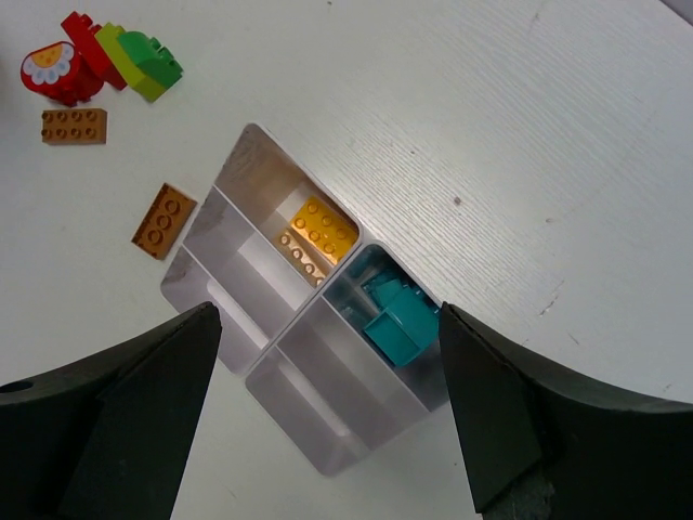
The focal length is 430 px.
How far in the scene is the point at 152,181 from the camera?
39.8 cm

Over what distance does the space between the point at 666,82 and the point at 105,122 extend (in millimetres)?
487

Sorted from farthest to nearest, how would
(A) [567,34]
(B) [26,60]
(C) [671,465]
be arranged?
(B) [26,60] > (A) [567,34] > (C) [671,465]

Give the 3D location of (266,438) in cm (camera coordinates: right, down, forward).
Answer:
(-7.1, 15.4, 37.7)

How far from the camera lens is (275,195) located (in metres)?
0.349

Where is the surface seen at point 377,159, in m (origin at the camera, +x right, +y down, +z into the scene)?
(0.026, -0.091, 0.362)

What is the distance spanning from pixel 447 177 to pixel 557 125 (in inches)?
3.73

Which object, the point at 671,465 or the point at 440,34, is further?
the point at 440,34

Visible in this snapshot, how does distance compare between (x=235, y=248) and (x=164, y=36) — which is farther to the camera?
(x=164, y=36)

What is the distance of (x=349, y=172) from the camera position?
366mm

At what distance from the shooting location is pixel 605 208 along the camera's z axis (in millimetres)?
331

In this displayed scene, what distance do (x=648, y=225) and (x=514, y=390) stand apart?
1.052 ft

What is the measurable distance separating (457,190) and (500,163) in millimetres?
41

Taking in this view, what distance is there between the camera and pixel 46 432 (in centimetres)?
6.4

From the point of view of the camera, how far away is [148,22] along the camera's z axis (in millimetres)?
400

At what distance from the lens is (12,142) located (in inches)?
16.72

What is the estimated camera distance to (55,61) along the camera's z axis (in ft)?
1.248

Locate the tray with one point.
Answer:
[336,423]
